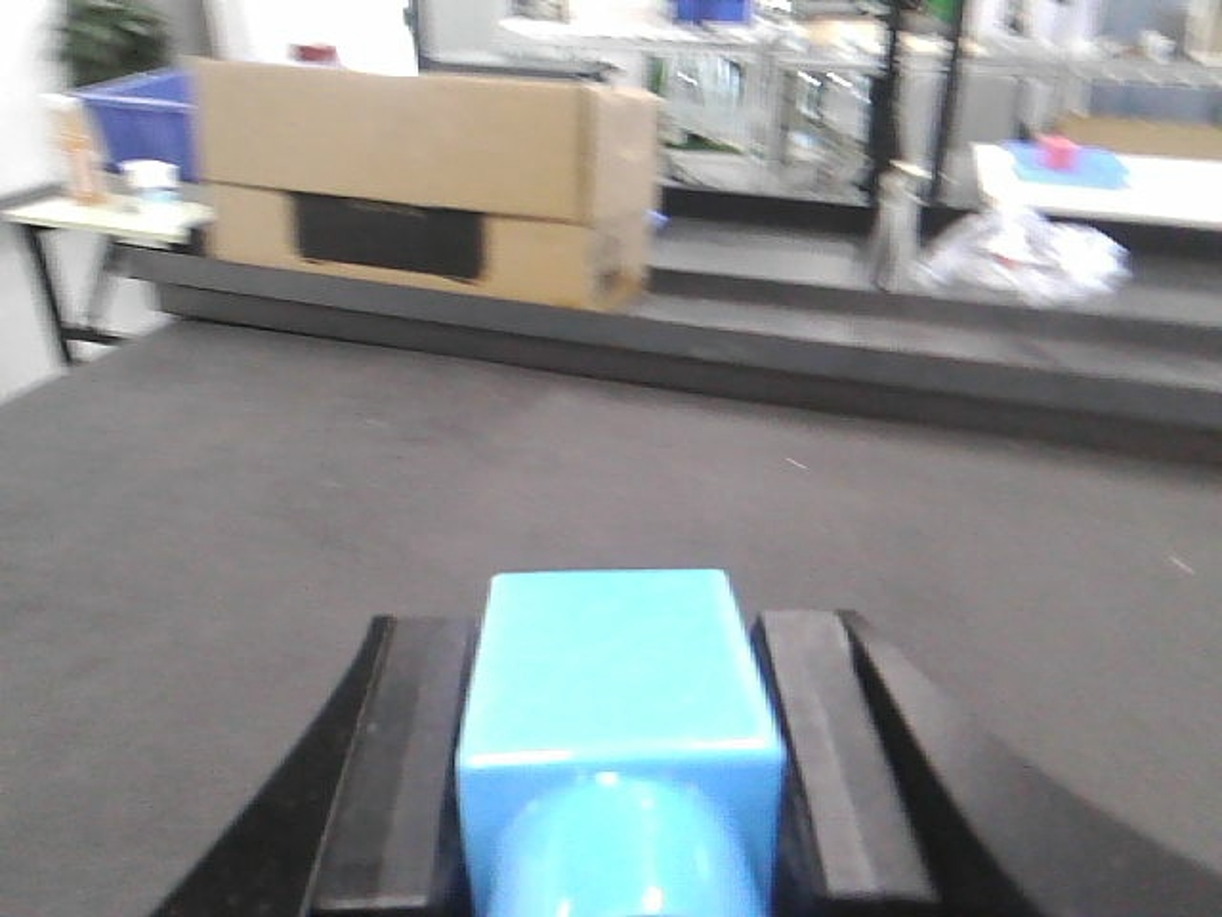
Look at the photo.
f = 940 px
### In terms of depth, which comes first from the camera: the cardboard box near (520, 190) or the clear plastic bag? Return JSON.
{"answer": "cardboard box"}

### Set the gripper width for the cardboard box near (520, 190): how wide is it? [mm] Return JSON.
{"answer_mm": 211}

